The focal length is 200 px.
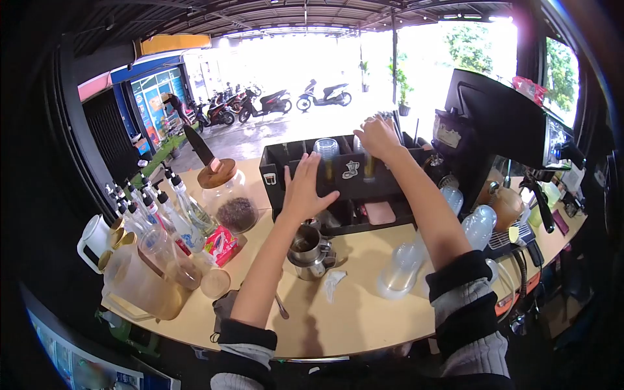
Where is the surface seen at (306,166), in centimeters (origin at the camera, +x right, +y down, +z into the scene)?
(-2.0, -7.2, 40.8)

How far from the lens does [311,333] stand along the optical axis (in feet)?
1.23

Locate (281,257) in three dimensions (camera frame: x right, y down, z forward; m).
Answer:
(-0.059, 0.096, 0.327)

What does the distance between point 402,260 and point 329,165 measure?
28.0cm

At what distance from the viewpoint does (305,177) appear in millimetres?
393

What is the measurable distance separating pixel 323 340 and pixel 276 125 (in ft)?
16.98

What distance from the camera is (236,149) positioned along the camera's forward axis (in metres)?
4.08

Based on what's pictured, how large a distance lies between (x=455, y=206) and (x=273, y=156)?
471 mm

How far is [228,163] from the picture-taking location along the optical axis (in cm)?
52.7

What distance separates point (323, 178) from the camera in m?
0.49

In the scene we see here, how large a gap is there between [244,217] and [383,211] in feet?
1.38

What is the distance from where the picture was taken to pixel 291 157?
1.766ft

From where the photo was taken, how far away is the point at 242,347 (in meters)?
0.21

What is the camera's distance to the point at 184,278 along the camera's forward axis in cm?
46.5

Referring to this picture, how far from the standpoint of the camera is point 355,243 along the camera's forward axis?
1.786 ft

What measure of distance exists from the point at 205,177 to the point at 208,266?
270mm

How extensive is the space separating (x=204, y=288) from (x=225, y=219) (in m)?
0.22

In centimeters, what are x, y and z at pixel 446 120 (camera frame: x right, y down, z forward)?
(29.0, -18.0, 35.0)
